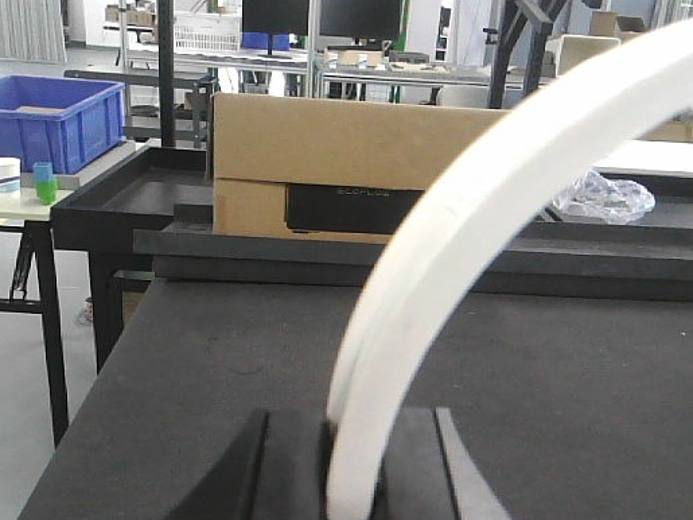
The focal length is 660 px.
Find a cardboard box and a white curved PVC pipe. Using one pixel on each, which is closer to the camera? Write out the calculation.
Cardboard box: at (308, 169), depth ≈ 99.2 cm
White curved PVC pipe: at (629, 88), depth ≈ 7.8 cm
Depths: 7.8 < 99.2
Closer: white curved PVC pipe
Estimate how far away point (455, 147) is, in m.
0.989
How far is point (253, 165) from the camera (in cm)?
98.6
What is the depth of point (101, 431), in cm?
68.4
